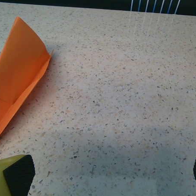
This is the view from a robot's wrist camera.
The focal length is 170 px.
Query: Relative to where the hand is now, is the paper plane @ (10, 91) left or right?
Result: left
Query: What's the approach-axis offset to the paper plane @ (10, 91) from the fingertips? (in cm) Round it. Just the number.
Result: 10
